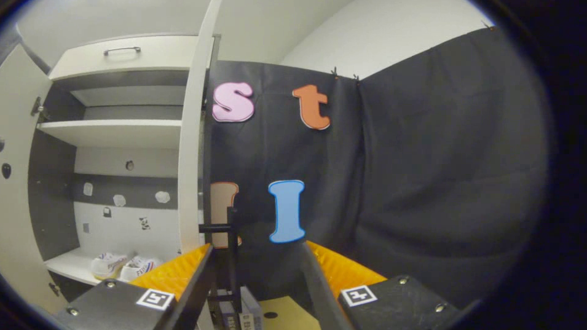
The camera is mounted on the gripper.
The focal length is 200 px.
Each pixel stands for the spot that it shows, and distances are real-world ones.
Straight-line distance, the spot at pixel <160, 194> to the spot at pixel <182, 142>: 19.2 inches.
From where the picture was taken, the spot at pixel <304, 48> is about 65.7 inches away.
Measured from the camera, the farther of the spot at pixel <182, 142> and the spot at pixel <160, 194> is the spot at pixel <160, 194>.
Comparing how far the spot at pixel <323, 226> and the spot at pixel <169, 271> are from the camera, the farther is the spot at pixel <323, 226>.
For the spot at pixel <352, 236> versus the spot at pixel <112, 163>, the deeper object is the spot at pixel <352, 236>.
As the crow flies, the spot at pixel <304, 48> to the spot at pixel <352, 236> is 74.4 inches.
